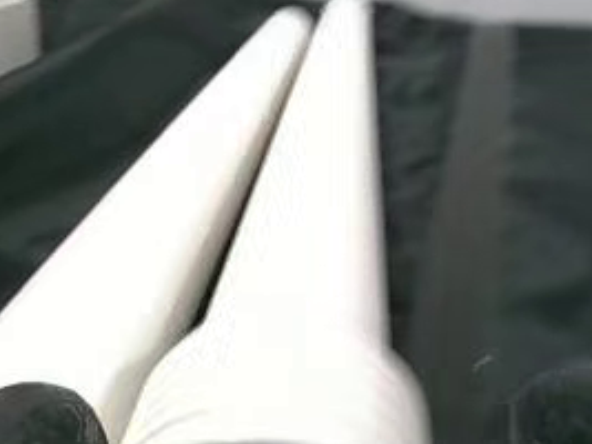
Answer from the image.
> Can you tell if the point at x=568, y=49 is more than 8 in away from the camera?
yes
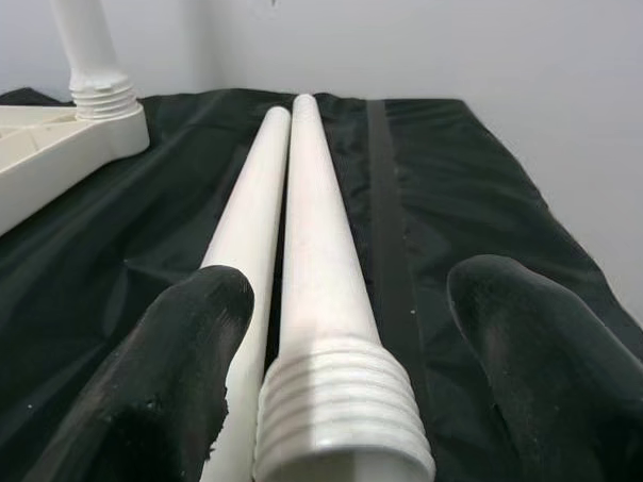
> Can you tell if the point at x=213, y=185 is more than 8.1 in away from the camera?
yes
